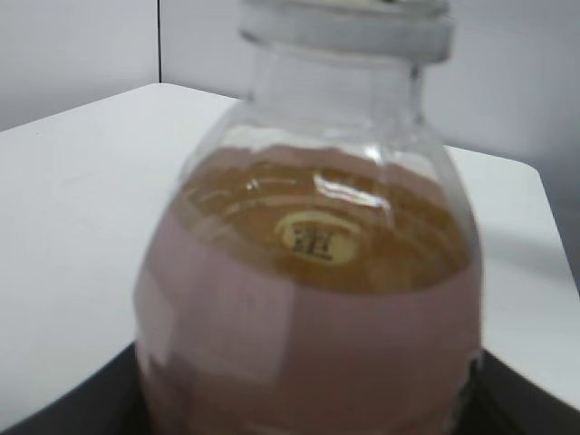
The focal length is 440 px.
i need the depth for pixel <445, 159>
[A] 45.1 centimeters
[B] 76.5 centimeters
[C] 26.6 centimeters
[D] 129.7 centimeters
[A] 45.1 centimeters
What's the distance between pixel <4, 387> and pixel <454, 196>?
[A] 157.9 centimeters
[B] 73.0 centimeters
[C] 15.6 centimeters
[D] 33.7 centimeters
[D] 33.7 centimeters
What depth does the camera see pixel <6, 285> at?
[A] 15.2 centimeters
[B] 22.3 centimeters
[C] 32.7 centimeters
[B] 22.3 centimeters
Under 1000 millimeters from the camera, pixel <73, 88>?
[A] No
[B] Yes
[B] Yes
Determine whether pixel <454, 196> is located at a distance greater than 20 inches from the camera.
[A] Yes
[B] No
[B] No
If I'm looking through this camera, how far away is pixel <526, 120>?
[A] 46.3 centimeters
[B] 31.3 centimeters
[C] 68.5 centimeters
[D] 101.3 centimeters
[A] 46.3 centimeters
